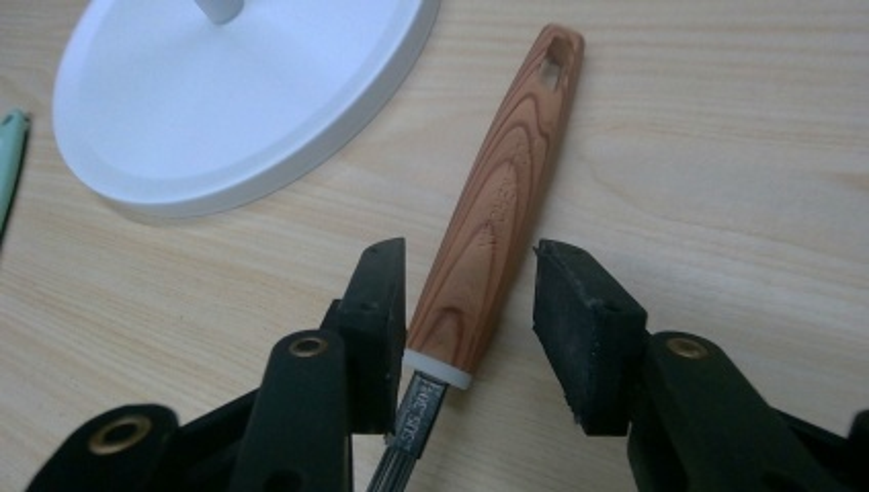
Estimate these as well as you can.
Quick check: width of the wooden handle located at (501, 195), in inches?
0.9 in, roughly.
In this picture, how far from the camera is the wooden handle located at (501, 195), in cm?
That's 12.8 cm.
